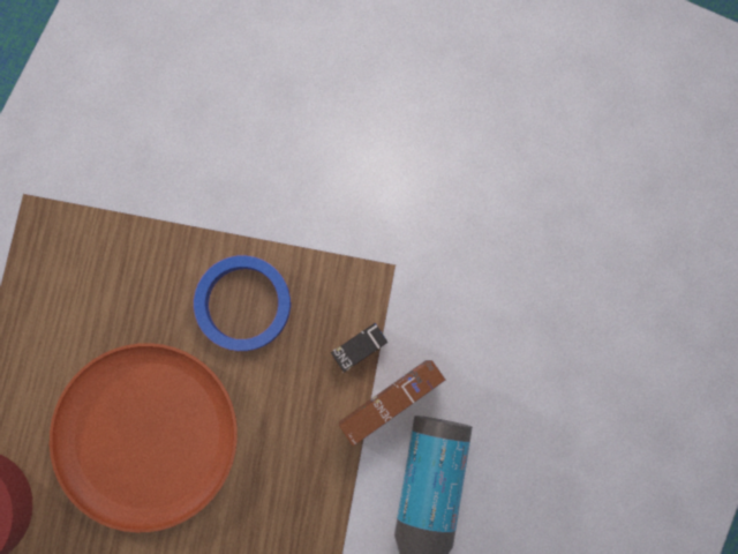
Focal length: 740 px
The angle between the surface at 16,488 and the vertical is 0 degrees.
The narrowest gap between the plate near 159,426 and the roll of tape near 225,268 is 24 millimeters.
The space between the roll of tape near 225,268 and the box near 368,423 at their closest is 110 millimeters.
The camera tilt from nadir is 7 degrees.
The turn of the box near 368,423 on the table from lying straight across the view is 35 degrees.
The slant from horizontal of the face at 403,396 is 0 degrees.
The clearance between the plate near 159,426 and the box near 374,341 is 114 millimeters.
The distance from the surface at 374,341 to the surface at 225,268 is 172 millimeters.
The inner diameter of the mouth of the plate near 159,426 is 183 millimeters.
